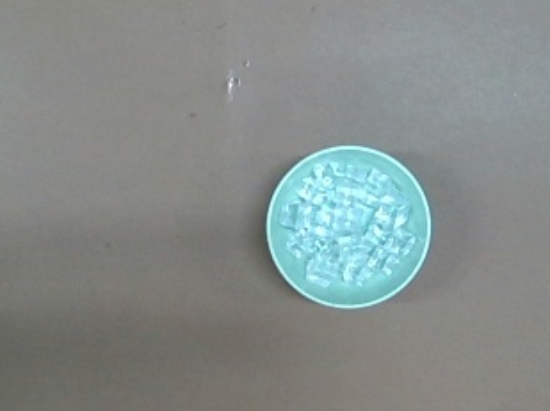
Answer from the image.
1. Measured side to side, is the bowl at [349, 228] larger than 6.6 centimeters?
Yes.
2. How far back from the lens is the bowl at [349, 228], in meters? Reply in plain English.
The camera sees the bowl at [349, 228] at a depth of 0.595 meters.
